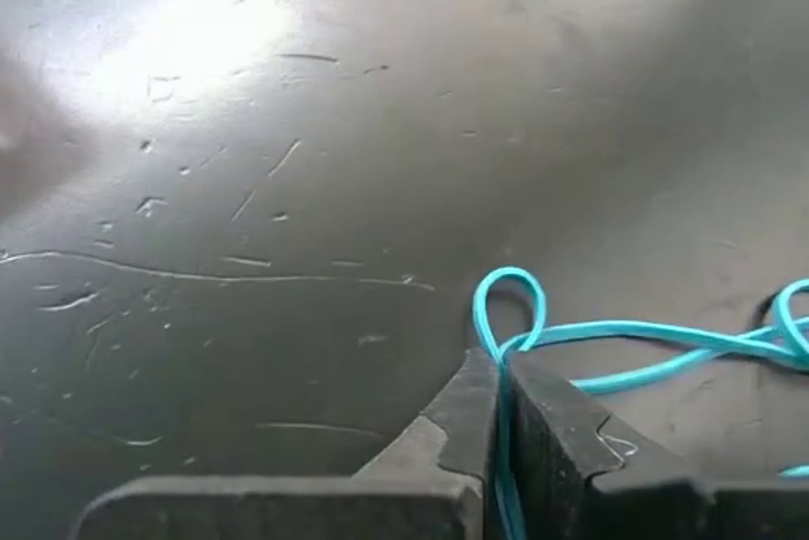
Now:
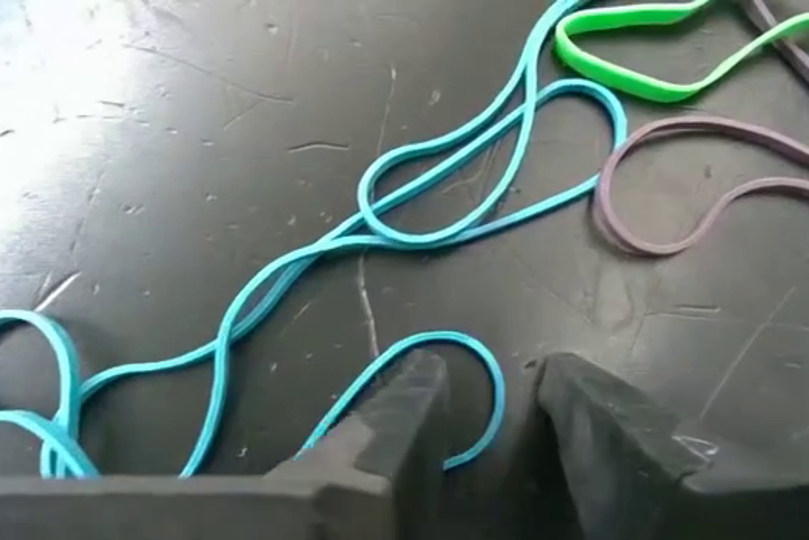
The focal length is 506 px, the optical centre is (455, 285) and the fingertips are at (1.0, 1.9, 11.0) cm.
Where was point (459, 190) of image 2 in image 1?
out of view
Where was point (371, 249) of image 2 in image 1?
[771, 359]
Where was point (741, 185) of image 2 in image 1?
out of view
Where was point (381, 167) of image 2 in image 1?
[796, 289]
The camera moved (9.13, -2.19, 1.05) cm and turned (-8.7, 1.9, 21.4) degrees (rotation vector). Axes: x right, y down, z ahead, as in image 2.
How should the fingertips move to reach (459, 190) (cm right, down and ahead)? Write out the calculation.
Match in image 1: out of view, so can't triangulate
Depth by eye ≈ 11.6 cm
Right of the camera = (x - centre x) · depth / focal length = (459 - 455) · 11.6 / 506 = 0.1 cm
Down from the camera = (y - centre y) · depth / focal length = (190 - 285) · 11.6 / 506 = -2.2 cm
From the fingertips = (right, down, depth) - fingertips = (0.1, -2.2, 11.6) - (1.0, 1.9, 11.0) = (-0.9, -4.1, 0.6) cm
Between the fingers? no
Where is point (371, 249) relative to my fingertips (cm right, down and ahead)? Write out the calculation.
Match in image 1: (771, 359)
Lens distortion: small
Corrected for the turn = (771, 359) rotated by (8.7, -1.9, -21.4) degrees = (742, 167)
Shift in x = 742 - 371 = 371 px
Pixels from centre = 742 - 455 = 287 px
Depth = (focal length · move right - pixels from centre · move ahead) / shift = (506 · 9.13 - 287 · 1.05) / 371 = (4619.78 - 301.35) / 371 = 4318.43 / 371 = 11.6 cm
Right of the camera = (x - centre x) · depth / focal length = (371 - 455) · 11.6 / 506 = -1.9 cm
Down from the camera = (y - centre y) · depth / focal length = (249 - 285) · 11.6 / 506 = -0.8 cm
From the fingertips = (right, down, depth) - fingertips = (-1.9, -0.8, 11.6) - (1.0, 1.9, 11.0) = (-2.9, -2.7, 0.6) cm
Between the fingers? no
